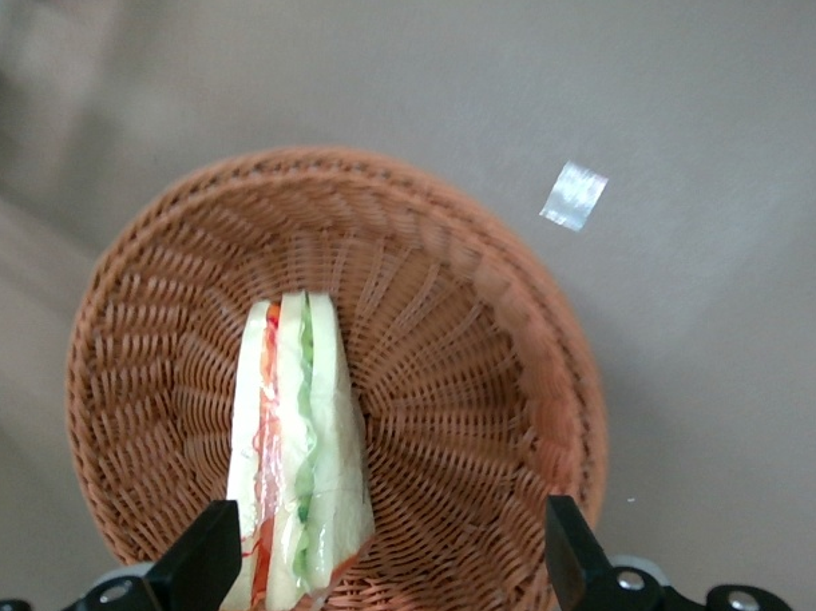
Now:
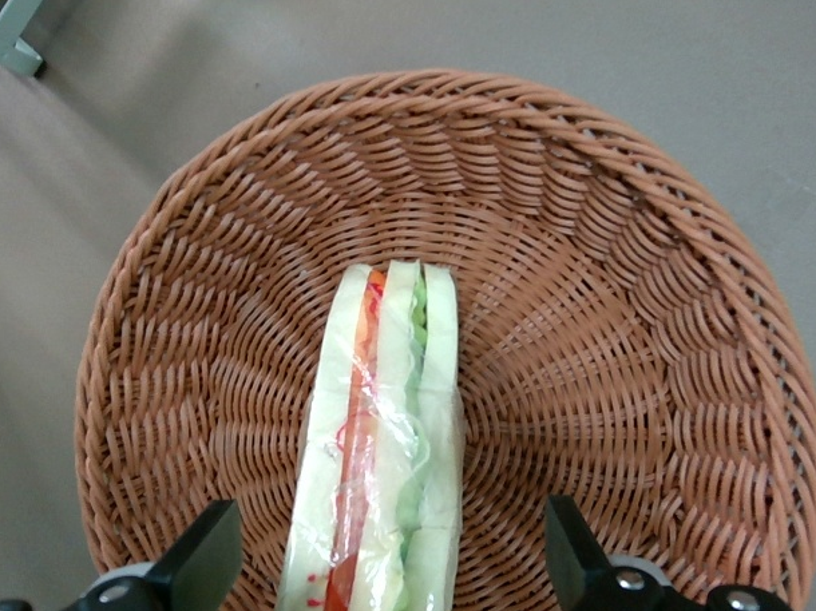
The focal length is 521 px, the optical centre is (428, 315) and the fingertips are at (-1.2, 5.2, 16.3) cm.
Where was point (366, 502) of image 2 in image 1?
[275, 483]
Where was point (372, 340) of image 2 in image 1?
[272, 363]
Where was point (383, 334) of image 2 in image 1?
[280, 358]
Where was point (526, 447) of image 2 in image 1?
[415, 414]
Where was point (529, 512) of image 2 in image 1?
[427, 461]
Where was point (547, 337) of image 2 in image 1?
[414, 331]
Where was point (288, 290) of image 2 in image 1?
[216, 325]
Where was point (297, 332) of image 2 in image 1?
[229, 357]
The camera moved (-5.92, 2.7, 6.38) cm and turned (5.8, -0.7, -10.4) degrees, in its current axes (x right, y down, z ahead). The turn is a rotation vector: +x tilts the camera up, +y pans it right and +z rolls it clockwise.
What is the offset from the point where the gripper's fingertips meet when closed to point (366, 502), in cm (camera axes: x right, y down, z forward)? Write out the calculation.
Same point in image 1: (275, 483)
Lens distortion: small
Without the rotation = (275, 483) rotated by (-5.8, 0.7, 10.4) degrees = (243, 511)
Parallax in x = 243 − 366 = -123 px
Pixels from centre = 243 − 428 = -185 px
Depth = (focal length × move right − pixels from centre × move ahead) / parallax = (521 × (-5.92) − (-185) × 6.38) / (-123) = (-3084.32 − (-1180.3)) / (-123) = -1904.02 / (-123) = 15.5 cm
Right of the camera = (x − centre x) × depth / focal length = (366 − 428) × 15.5 / 521 = -1.8 cm
Down from the camera = (y − centre y) × depth / focal length = (502 − 315) × 15.5 / 521 = 5.6 cm
From the fingertips = (right, down, depth) − fingertips = (-1.8, 5.6, 15.5) − (-1.2, 5.2, 16.3) = (-0.6, 0.4, -0.8) cm
Would the fingertips close on that exact spot? yes
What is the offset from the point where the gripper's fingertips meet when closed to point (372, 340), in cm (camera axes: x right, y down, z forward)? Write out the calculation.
Same point in image 1: (272, 363)
Lens distortion: small
Without the rotation = (272, 363) rotated by (-5.8, 0.7, 10.4) degrees = (266, 387)
Parallax in x = 266 − 372 = -106 px
Pixels from centre = 266 − 428 = -162 px
Depth = (focal length × move right − pixels from centre × move ahead) / parallax = (521 × (-5.92) − (-162) × 6.38) / (-106) = (-3084.32 − (-1033.56)) / (-106) = -2050.76 / (-106) = 19.3 cm
Right of the camera = (x − centre x) × depth / focal length = (372 − 428) × 19.3 / 521 = -2.1 cm
Down from the camera = (y − centre y) × depth / focal length = (340 − 315) × 19.3 / 521 = 0.9 cm
From the fingertips = (right, down, depth) − fingertips = (-2.1, 0.9, 19.3) − (-1.2, 5.2, 16.3) = (-0.9, -4.3, 3.0) cm
Would the fingertips close on that exact spot? no
